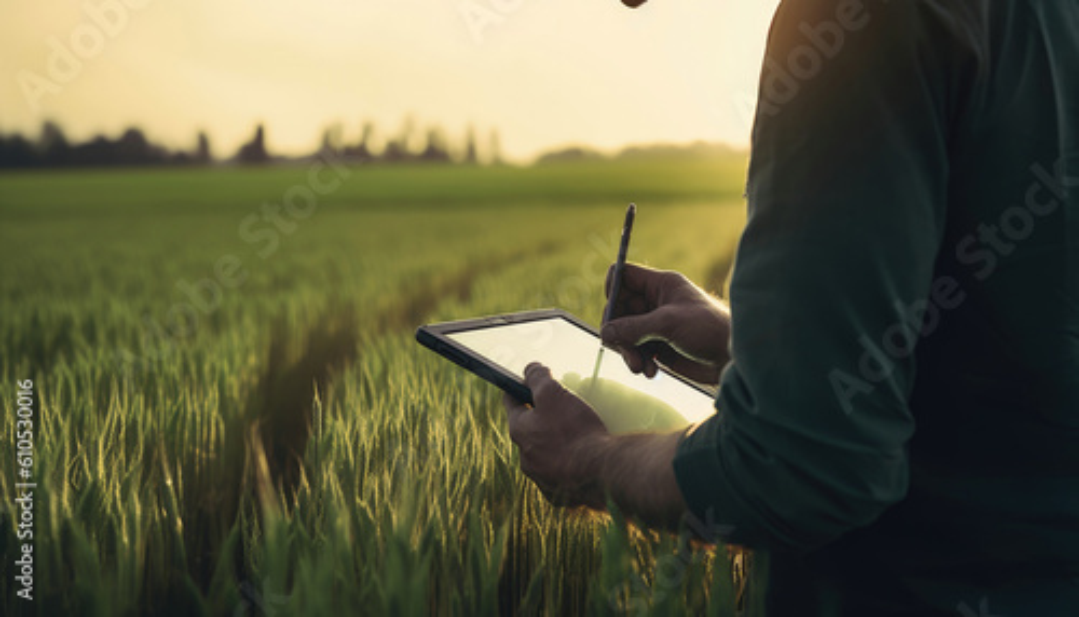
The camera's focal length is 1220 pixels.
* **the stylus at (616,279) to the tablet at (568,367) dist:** 8 centimeters
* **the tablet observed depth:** 93 centimeters
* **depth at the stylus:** 91 centimeters
